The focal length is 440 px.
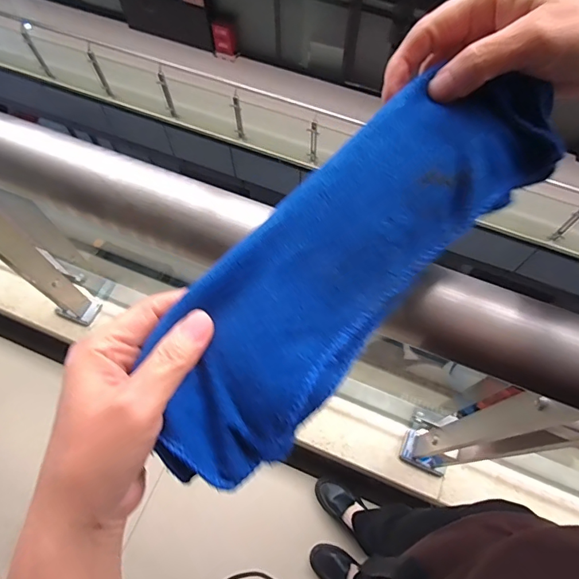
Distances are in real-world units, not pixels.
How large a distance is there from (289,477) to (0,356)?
39.98 inches

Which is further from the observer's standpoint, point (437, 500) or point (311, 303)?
point (437, 500)

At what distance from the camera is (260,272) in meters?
0.230

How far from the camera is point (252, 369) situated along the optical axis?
0.224 metres

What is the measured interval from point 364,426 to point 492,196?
1.038 metres

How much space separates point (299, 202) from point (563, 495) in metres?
1.247

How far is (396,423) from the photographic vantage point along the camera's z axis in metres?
1.192

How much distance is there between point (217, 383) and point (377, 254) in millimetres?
111

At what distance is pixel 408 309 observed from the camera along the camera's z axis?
0.308 metres

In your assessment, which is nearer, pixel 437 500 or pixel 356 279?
pixel 356 279

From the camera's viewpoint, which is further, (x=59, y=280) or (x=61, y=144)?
(x=59, y=280)

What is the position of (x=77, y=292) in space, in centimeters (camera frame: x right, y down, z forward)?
(-62.6, 1.1, 129.3)

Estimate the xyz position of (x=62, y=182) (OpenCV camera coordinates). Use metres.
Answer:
(-0.182, -0.085, 0.353)

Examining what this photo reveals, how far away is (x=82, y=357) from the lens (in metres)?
0.218

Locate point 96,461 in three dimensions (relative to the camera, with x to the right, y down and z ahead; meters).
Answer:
(-0.086, 0.077, 0.193)

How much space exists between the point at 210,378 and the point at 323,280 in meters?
0.080

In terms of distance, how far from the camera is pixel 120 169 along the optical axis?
35.1cm

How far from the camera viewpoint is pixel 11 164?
1.187ft

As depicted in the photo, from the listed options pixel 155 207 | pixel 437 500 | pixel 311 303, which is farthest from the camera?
pixel 437 500

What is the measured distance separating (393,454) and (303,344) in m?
1.055

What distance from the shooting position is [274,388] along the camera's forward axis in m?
0.225

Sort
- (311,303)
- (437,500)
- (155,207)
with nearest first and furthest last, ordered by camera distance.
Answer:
(311,303)
(155,207)
(437,500)

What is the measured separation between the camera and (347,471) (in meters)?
1.210
